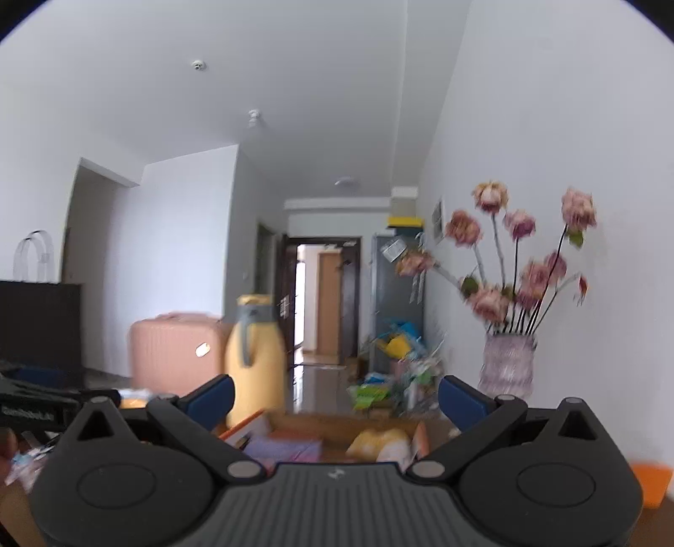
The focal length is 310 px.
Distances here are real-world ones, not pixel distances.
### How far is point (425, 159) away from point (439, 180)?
0.79 m

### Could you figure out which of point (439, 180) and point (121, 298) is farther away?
Point (121, 298)

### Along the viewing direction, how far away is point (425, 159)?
2.96 m

